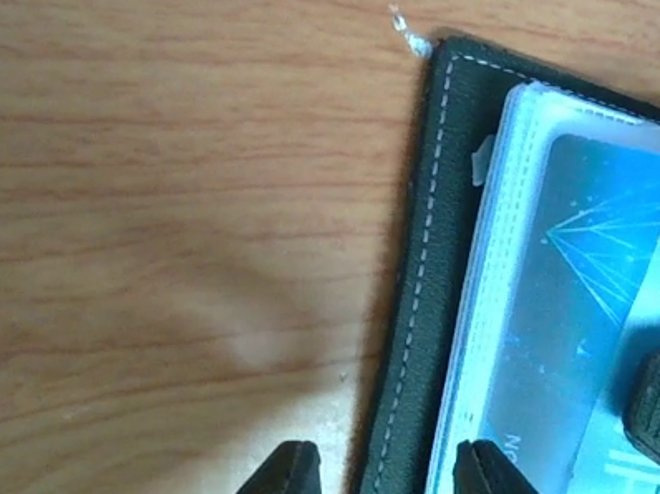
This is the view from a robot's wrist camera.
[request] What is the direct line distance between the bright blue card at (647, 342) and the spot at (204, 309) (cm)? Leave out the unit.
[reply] 8
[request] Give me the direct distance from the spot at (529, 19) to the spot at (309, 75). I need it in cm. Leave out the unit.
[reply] 5
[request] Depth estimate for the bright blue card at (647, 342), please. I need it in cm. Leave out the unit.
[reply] 11
